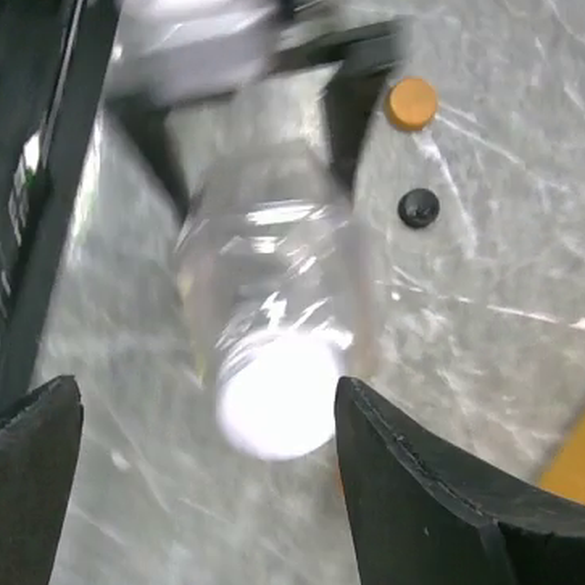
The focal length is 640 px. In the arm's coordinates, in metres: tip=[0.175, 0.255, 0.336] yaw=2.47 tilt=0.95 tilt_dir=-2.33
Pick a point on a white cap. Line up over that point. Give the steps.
White cap: at (279, 398)
Spot straight below the gripper: (172, 371)
Offset right in the image ≈ 0.027 m
Offset up in the image ≈ -0.004 m
Image right, in the arm's axes = (cos(yaw), sin(yaw)) = (cos(2.47), sin(2.47)) = (-0.783, 0.622)
Image up, in the arm's axes = (-sin(yaw), cos(yaw)) = (-0.622, -0.783)
Move = offset right × image right + offset up × image up = 0.027 × (-0.783, 0.622) + (-0.004) × (-0.622, -0.783) = (-0.019, 0.020) m
Goal = tip + move = (0.175, 0.255) + (-0.019, 0.020) = (0.156, 0.275) m
Length of the move = √((-0.019)² + 0.020²) = 0.028 m
Already lined up (within 0.02 m)? 0.028 ≥ 0.02, so no
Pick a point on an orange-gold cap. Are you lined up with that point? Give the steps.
Orange-gold cap: at (410, 102)
Spot straight below the gripper: (172, 371)
Offset right in the image ≈ 0.183 m
Offset up in the image ≈ 0.210 m
Image right, in the arm's axes = (cos(yaw), sin(yaw)) = (cos(2.47), sin(2.47)) = (-0.783, 0.622)
Image up, in the arm's axes = (-sin(yaw), cos(yaw)) = (-0.622, -0.783)
Move = offset right × image right + offset up × image up = 0.183 × (-0.783, 0.622) + 0.210 × (-0.622, -0.783) = (-0.274, -0.051) m
Goal = tip + move = (0.175, 0.255) + (-0.274, -0.051) = (-0.099, 0.204) m
Length of the move = √((-0.274)² + (-0.051)²) = 0.279 m
Lined up (within 0.02 m)? 0.279 ≥ 0.02, so no
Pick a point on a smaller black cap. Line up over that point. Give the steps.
Smaller black cap: at (418, 210)
Spot straight below the gripper: (172, 371)
Offset right in the image ≈ 0.189 m
Offset up in the image ≈ 0.125 m
Image right, in the arm's axes = (cos(yaw), sin(yaw)) = (cos(2.47), sin(2.47)) = (-0.783, 0.622)
Image up, in the arm's axes = (-sin(yaw), cos(yaw)) = (-0.622, -0.783)
Move = offset right × image right + offset up × image up = 0.189 × (-0.783, 0.622) + 0.125 × (-0.622, -0.783) = (-0.226, 0.020) m
Goal = tip + move = (0.175, 0.255) + (-0.226, 0.020) = (-0.051, 0.275) m
Length of the move = √((-0.226)² + 0.020²) = 0.227 m
Already lined up (within 0.02 m)? 0.227 ≥ 0.02, so no
